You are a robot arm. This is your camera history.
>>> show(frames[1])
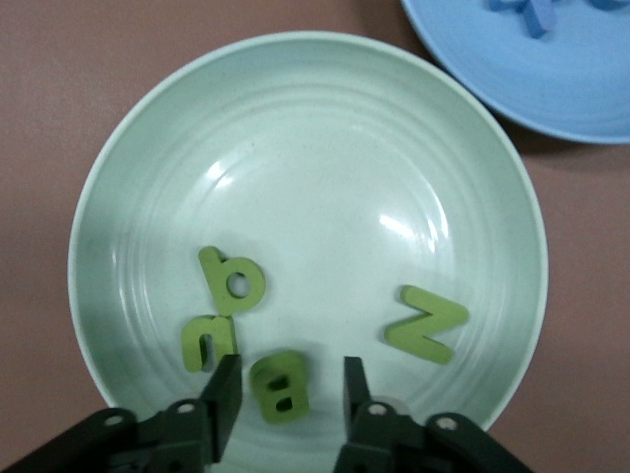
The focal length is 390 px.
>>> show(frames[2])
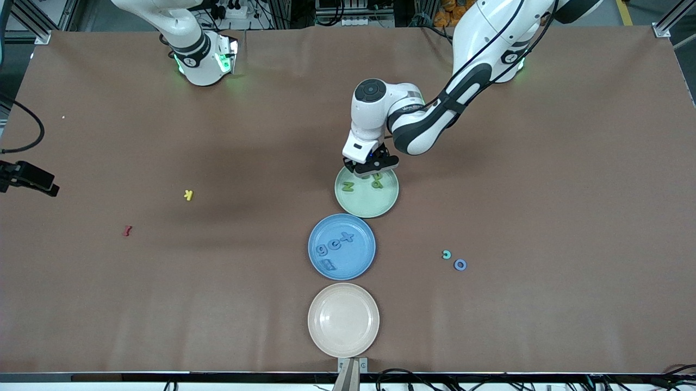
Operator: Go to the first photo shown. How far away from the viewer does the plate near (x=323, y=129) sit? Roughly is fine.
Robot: about 180mm
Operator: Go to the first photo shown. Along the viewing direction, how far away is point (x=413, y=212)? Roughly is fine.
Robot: about 183mm
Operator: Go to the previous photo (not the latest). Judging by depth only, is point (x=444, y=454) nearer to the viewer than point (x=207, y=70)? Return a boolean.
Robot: true
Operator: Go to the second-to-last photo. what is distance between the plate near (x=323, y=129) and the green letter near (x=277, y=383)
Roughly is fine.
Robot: about 119mm
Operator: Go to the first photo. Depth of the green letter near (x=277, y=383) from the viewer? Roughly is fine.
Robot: about 176mm
